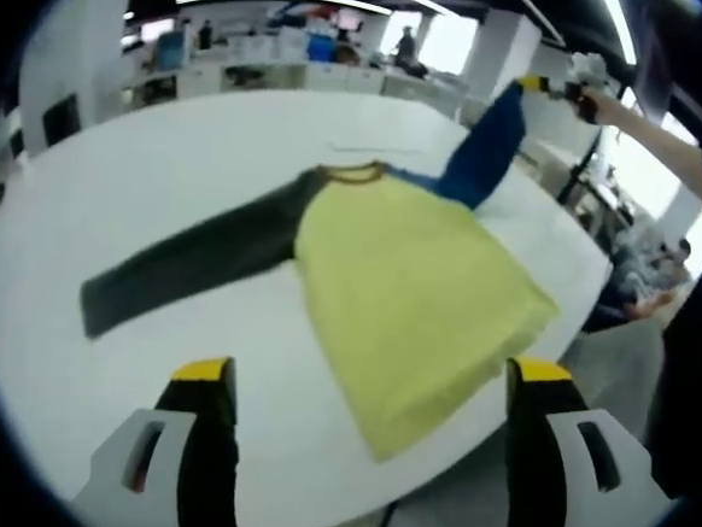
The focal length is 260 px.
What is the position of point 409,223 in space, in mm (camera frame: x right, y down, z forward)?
(91, -62, 392)

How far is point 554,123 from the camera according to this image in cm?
301.8

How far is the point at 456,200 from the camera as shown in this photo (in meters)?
0.459

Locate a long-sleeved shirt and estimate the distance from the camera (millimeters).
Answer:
(408,285), 311 millimeters

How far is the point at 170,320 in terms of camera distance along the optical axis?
222mm

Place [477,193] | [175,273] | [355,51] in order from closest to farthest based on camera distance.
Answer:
[175,273]
[477,193]
[355,51]

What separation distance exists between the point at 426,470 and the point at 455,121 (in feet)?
8.982

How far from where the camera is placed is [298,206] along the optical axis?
0.366m

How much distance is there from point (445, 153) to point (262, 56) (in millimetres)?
2019

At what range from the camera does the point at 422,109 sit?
3.362 ft

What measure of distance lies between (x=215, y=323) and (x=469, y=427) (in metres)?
0.284

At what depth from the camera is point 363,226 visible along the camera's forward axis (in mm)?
366

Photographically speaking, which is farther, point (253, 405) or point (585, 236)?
point (585, 236)

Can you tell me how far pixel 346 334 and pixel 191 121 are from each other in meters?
0.716

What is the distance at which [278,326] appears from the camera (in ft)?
0.823

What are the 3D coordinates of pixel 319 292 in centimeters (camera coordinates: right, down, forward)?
(-3.5, 3.2, 28.0)

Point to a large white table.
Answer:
(153,164)

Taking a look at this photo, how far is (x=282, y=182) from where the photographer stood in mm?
411

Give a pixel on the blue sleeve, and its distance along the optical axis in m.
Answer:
(487, 152), 0.402 m

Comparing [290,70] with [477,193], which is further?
[290,70]
